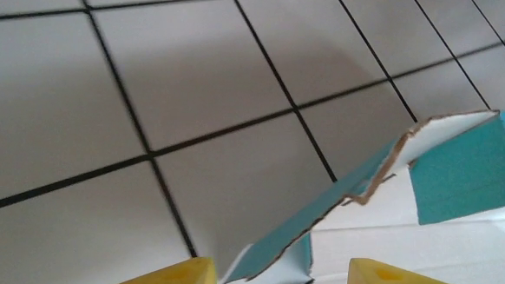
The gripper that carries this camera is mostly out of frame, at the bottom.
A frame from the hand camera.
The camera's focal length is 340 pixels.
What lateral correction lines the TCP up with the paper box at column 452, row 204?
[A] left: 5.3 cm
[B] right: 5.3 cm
[B] right: 5.3 cm
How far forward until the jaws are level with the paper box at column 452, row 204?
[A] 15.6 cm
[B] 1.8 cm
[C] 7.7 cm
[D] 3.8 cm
[B] 1.8 cm
